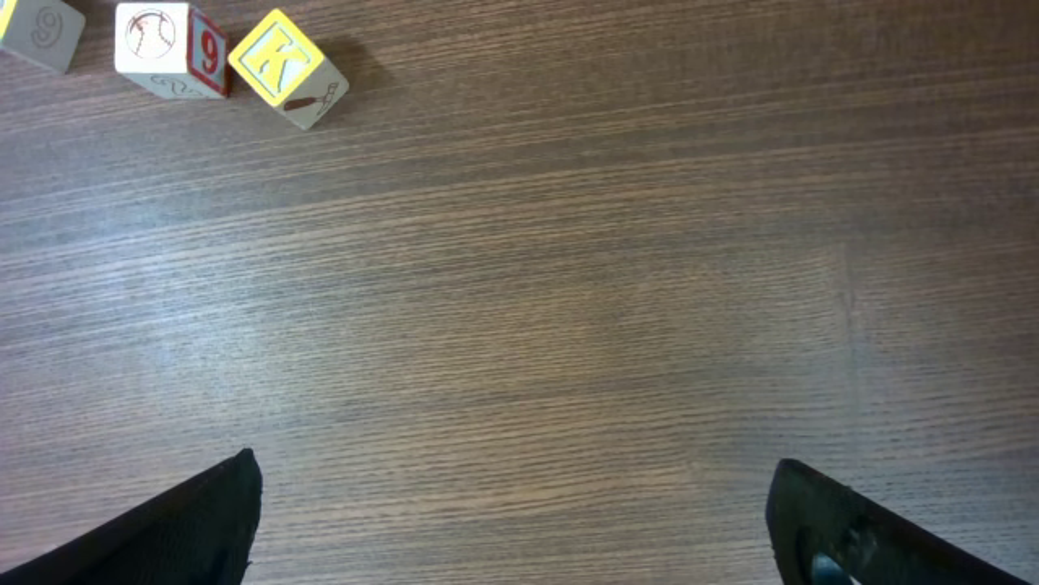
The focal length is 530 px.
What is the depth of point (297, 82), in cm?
21.2
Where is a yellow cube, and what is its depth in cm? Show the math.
Position in the image: (280, 62)
Opposite edges: (262, 97), (314, 45)
Size in pixels = √((314 - 262)² + (97 - 45)²) = 74 px
True size ≈ 3.0 cm
Distance from the camera = focal length · true size / size in pixels = 530 · 3.0 / 74 = 21.5 cm
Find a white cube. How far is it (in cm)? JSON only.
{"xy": [171, 43], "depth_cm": 21.4}
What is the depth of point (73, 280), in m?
0.245
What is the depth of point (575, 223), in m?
0.238
